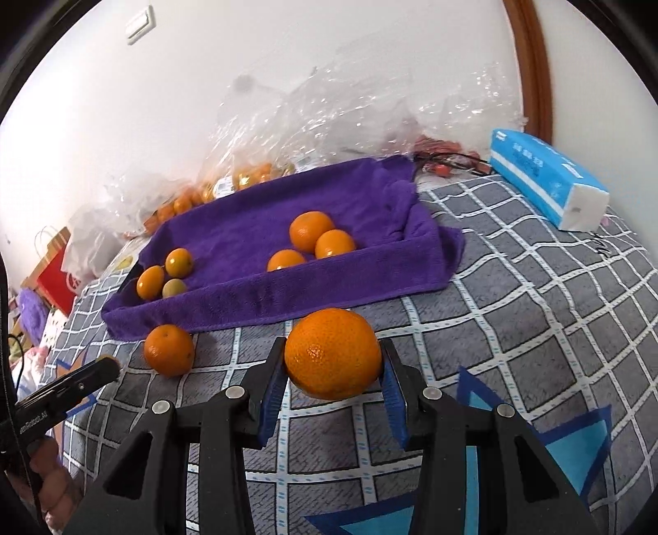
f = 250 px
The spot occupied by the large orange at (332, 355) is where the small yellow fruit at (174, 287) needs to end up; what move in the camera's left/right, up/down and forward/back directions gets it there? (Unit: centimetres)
15.1 cm to the right / 2.3 cm down / 11.3 cm back.

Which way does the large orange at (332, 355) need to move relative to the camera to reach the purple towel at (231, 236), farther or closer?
Farther.

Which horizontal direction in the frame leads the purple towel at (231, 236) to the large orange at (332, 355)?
Right.

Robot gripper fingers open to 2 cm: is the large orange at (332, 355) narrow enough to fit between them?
No.

